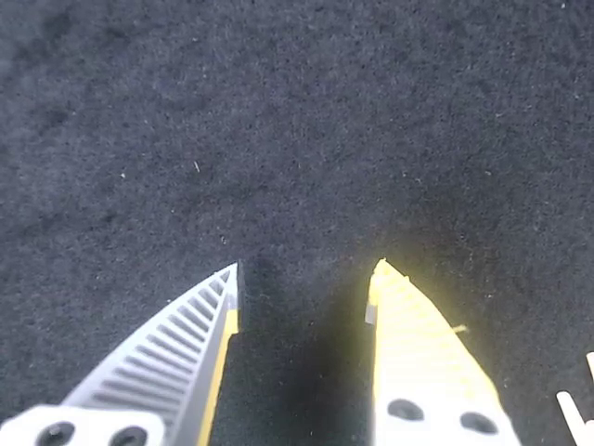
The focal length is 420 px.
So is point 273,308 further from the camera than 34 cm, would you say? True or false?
false
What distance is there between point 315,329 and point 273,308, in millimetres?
That's roughly 16 mm.
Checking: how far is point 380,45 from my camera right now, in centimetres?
It's roughly 13.4 cm from the lens.
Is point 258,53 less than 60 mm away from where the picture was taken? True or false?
false
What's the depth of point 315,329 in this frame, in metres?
Estimated at 0.141 m.
